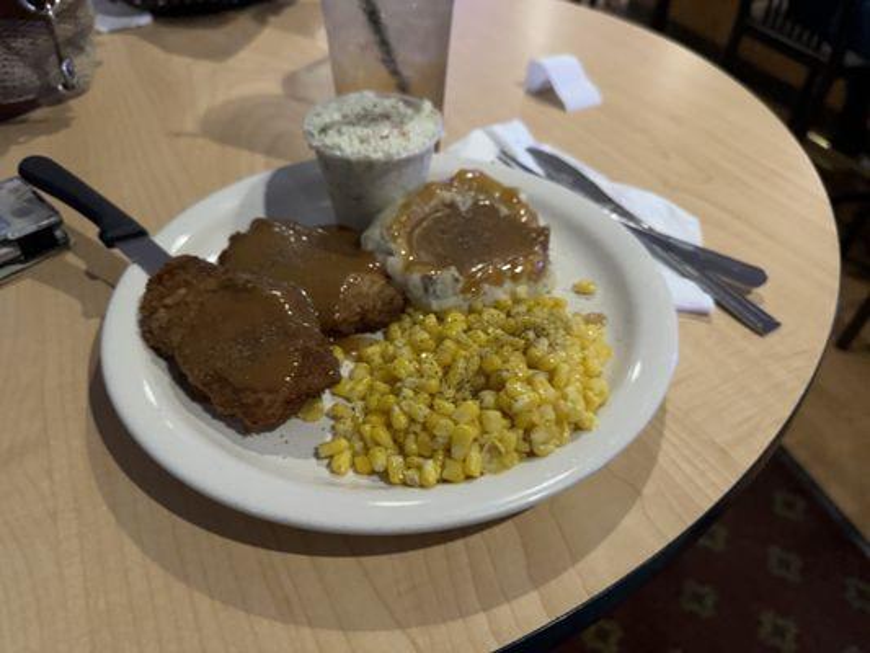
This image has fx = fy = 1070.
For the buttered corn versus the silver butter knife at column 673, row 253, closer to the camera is the buttered corn.
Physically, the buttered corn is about 141 millimeters in length.
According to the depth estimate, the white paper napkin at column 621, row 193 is 646 millimeters from the camera.
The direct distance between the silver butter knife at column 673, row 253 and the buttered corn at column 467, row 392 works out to 174 millimeters.
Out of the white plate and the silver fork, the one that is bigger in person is the white plate.
